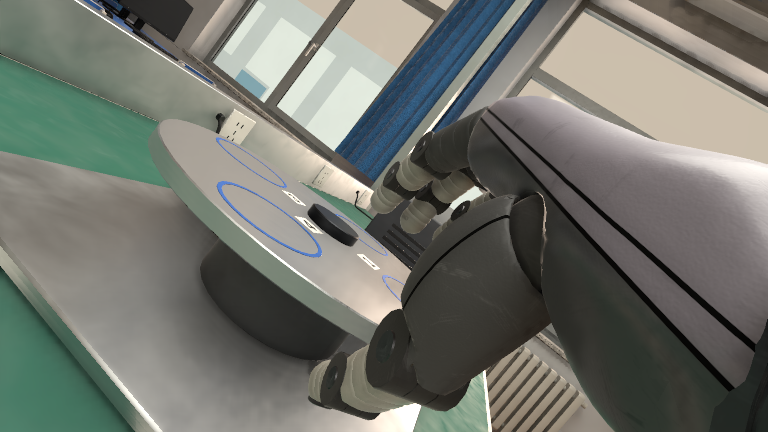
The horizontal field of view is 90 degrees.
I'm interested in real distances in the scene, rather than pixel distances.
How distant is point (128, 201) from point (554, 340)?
3054 mm

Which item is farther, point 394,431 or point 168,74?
point 168,74

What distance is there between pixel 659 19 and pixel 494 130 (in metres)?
3.528

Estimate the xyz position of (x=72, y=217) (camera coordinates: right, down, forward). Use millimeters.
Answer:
(-204, 1, 252)

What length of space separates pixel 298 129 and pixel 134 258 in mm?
3340

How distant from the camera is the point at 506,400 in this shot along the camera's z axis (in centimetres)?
257.8

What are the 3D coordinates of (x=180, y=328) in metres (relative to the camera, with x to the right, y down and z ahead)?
(-0.122, 0.067, 0.230)

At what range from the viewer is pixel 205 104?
2.354 feet

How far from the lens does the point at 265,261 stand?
188 millimetres

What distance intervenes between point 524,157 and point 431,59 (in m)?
2.967

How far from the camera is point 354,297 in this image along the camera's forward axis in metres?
0.214

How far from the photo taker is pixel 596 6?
2999 mm

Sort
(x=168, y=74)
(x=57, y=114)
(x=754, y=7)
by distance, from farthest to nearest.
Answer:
(x=754, y=7)
(x=168, y=74)
(x=57, y=114)

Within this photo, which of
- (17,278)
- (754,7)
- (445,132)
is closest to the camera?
(445,132)

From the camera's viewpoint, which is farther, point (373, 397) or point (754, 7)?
point (754, 7)

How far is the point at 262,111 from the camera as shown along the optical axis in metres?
3.306

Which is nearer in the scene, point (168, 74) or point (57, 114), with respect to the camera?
point (57, 114)

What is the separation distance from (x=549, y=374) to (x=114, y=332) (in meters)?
2.821

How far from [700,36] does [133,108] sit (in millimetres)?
3435

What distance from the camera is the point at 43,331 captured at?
0.181 m

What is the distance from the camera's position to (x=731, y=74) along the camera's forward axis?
8.915ft

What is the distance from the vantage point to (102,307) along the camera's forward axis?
0.203 meters

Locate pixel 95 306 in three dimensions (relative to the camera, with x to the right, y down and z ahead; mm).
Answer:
(-151, 47, 201)
